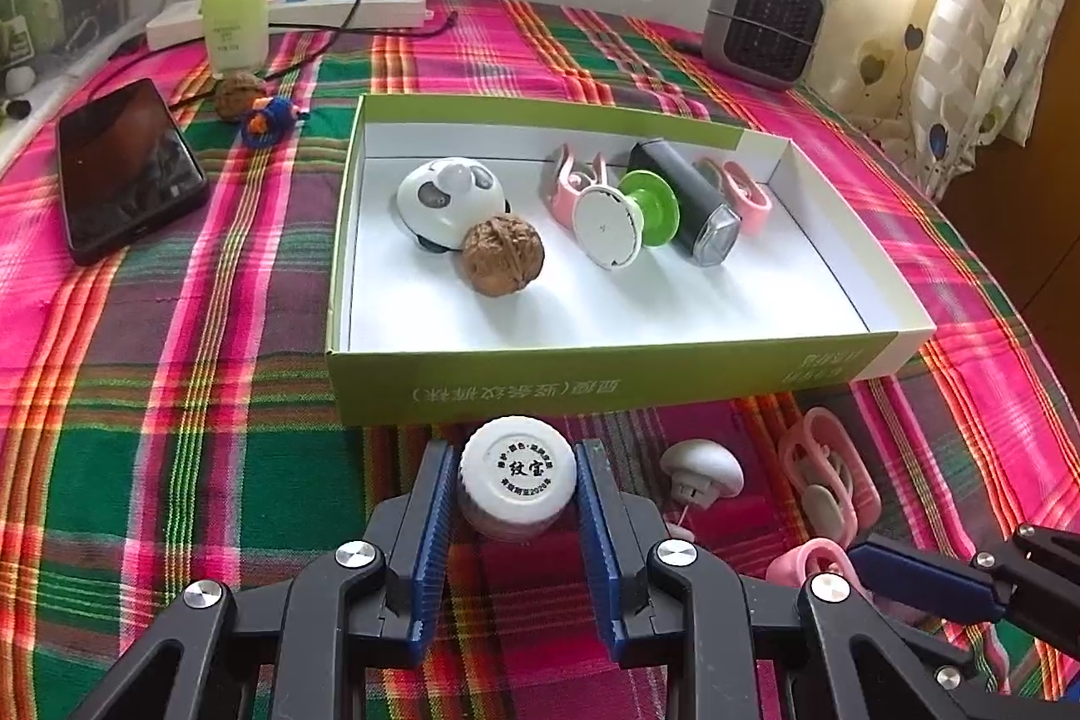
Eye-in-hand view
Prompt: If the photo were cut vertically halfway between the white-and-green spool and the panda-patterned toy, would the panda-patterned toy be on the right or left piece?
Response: left

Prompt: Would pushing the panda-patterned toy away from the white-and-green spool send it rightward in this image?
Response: no

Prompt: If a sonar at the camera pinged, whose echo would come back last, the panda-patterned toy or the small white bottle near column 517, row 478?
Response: the panda-patterned toy

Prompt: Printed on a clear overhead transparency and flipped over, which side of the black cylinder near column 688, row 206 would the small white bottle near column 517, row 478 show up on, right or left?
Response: right

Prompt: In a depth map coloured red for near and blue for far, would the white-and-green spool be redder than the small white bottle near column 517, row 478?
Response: no

